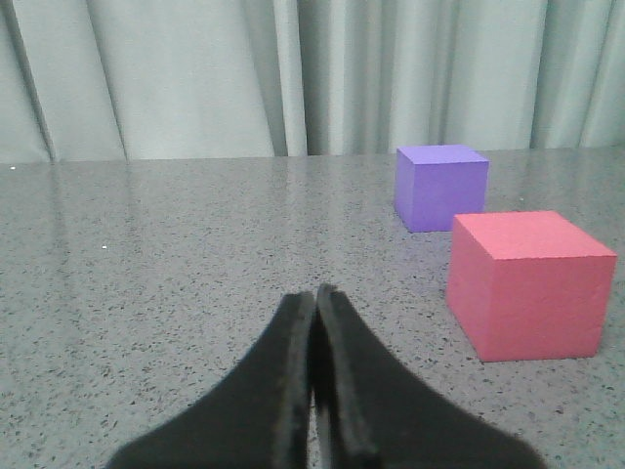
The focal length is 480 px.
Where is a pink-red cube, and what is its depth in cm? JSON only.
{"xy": [530, 277], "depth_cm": 23.0}
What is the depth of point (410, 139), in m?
0.657
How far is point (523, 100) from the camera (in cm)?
64.4
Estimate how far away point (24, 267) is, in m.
0.357
